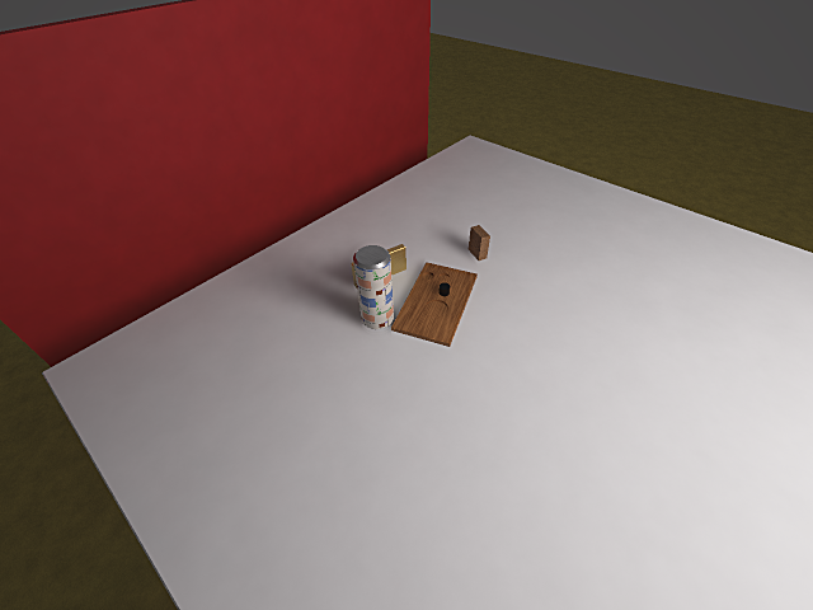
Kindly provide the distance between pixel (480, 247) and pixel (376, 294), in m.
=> approximately 0.251 m
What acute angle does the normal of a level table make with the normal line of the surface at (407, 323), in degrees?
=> approximately 1 deg
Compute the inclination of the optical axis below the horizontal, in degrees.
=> approximately 46 deg
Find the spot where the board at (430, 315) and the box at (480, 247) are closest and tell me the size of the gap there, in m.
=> approximately 0.044 m
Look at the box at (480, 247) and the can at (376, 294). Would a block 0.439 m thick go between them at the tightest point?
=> no
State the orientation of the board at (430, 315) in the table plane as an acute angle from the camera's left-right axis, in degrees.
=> approximately 69 deg
